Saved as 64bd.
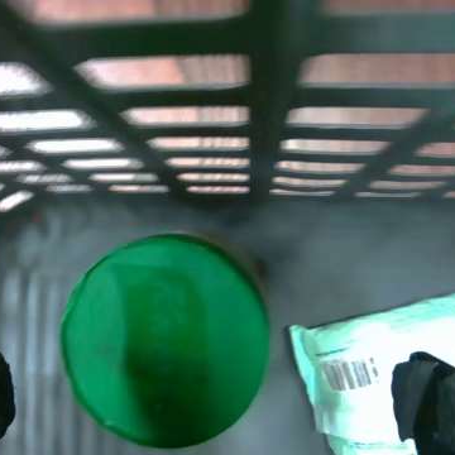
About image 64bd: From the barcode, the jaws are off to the left as seen in the photo.
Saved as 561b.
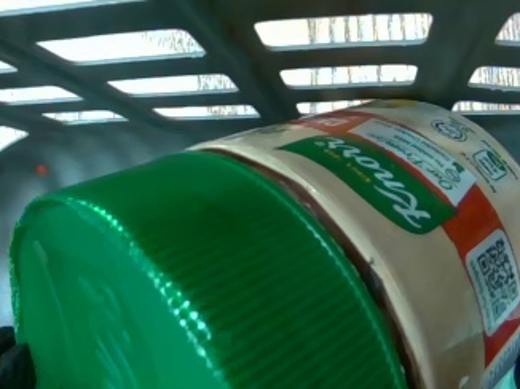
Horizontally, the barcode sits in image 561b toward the right.
